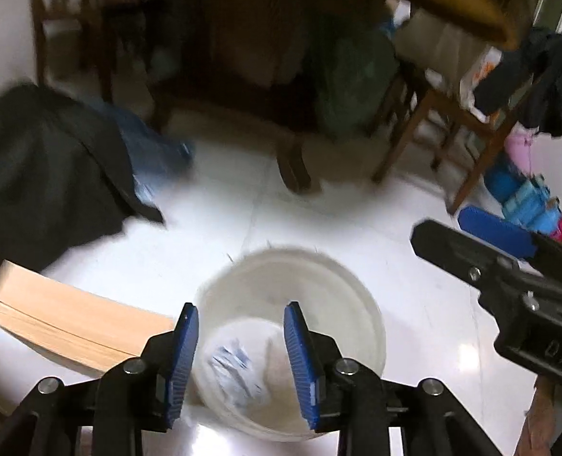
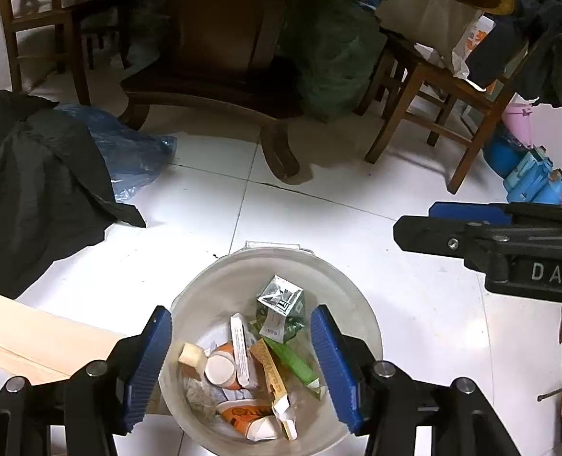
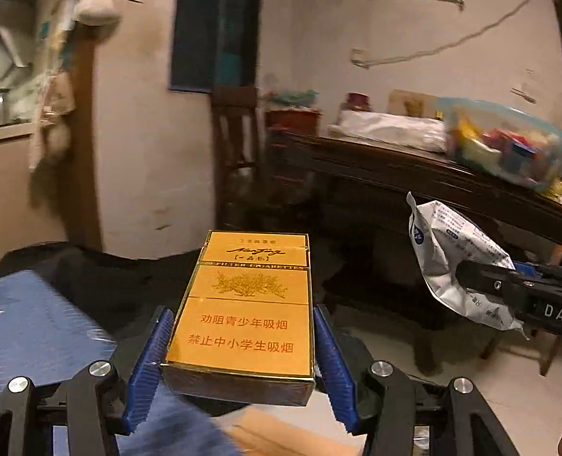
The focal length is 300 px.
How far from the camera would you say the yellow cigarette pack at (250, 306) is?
About 112 mm.
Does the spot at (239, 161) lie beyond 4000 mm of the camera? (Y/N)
N.
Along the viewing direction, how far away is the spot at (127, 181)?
About 1000 mm.
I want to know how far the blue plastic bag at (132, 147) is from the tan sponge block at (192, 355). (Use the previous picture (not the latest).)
About 526 mm.
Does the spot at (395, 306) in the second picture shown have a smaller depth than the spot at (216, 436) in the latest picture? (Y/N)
N.
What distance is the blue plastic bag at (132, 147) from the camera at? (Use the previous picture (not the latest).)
About 632 mm.
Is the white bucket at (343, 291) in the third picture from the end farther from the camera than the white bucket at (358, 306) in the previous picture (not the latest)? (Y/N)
Y.
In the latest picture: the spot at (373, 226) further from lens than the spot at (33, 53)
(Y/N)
N.
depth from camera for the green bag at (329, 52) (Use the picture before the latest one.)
About 812 mm.
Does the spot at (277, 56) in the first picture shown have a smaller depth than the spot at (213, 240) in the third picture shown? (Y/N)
N.
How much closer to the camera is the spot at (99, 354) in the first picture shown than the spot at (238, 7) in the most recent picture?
1126 mm.
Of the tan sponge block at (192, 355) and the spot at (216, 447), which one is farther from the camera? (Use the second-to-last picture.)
The tan sponge block at (192, 355).
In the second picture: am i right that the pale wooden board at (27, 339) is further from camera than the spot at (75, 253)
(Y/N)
N.
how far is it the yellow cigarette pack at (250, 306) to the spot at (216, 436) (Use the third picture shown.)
About 244 mm.
